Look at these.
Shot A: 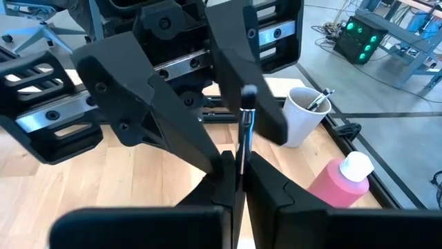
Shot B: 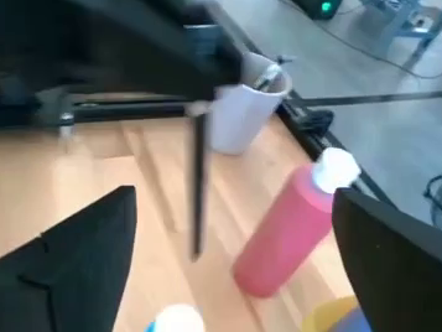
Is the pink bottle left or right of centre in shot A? right
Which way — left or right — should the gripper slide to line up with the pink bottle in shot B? right
